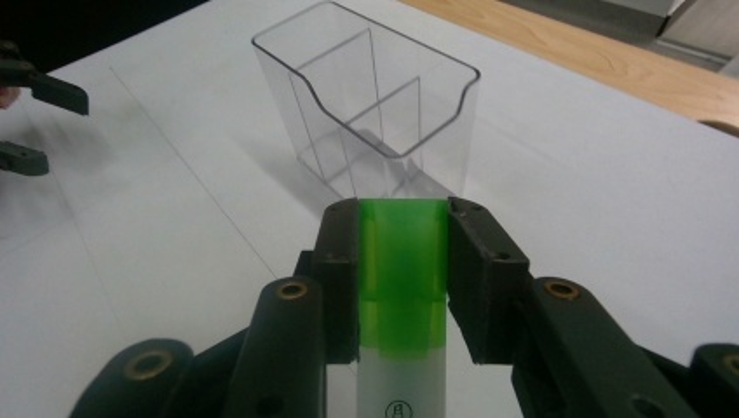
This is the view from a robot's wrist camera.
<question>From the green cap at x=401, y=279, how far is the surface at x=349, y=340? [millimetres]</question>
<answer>22 millimetres</answer>
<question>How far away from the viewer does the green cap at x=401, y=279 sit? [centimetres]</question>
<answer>9.3 centimetres</answer>
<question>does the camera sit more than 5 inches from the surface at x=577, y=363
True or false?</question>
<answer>false</answer>
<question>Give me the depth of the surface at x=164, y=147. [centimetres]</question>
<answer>33.2 centimetres</answer>
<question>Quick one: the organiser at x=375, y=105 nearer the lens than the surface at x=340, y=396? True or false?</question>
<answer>false</answer>
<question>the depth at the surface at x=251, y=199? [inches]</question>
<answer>11.2 inches</answer>
